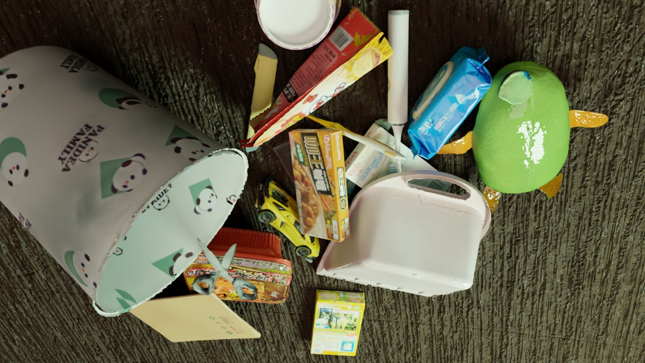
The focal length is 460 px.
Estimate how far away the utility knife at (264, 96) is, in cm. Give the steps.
Edges: (261, 43), (251, 137)
Actual size parallel to the image plane ≈ 13.1 cm
Size in pixels = √((261 - 251)² + (137 - 43)²) = 95 px
Depth = focal length · actual size / size in pixels = 460 · 13.1 / 95 = 63.4 cm
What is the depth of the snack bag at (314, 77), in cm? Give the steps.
Edges: (247, 151), (374, 24)
Actual size parallel to the image plane ≈ 21.9 cm
Size in pixels = √((374 - 247)² + (151 - 24)²) = 180 px
Depth = focal length · actual size / size in pixels = 460 · 21.9 / 180 = 56.0 cm
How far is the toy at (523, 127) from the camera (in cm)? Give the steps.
Edges: (563, 85), (483, 193)
Actual size parallel to the image plane ≈ 18.1 cm
Size in pixels = √((563 - 483)² + (193 - 85)²) = 134 px
Depth = focal length · actual size / size in pixels = 460 · 18.1 / 134 = 62.1 cm
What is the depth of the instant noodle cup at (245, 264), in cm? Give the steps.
Edges: (183, 272), (292, 272)
Actual size parallel to the image plane ≈ 17.0 cm
Size in pixels = 292 - 183 = 109 px
Depth = focal length · actual size / size in pixels = 460 · 17.0 / 109 = 71.7 cm
